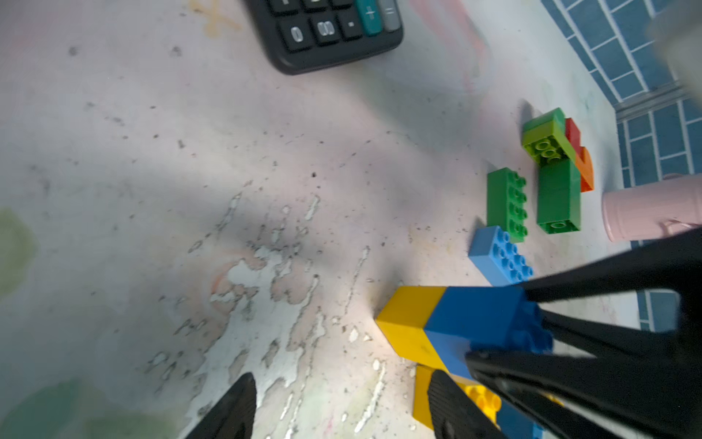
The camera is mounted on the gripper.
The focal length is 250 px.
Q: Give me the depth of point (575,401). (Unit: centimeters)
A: about 8.0 centimeters
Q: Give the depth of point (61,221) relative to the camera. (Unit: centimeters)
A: about 9.1 centimeters
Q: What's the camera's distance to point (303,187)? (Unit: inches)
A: about 5.6 inches
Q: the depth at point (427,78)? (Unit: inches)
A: about 8.5 inches
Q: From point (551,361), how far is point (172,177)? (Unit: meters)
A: about 0.166 meters
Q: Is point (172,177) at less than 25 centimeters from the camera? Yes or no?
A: yes
